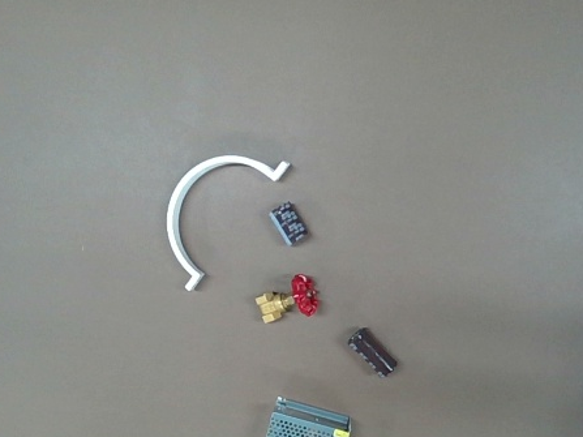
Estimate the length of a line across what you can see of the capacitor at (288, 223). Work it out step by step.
True span: about 4.7 cm
Opposite edges: (279, 207), (299, 240)
Span in the image = sqrt((299 - 279)^2 + (240 - 207)^2) = 39 px
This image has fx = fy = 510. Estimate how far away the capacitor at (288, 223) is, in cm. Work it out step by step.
Depth = focal length * true span / span in the image = 510 * 4.7 / 39 = 61.5 cm
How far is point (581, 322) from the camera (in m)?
0.620
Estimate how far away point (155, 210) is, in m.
0.648
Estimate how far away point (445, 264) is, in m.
0.626
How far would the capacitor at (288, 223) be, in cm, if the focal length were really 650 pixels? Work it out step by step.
Depth = focal length * true span / span in the image = 650 * 4.7 / 39 = 78.3 cm
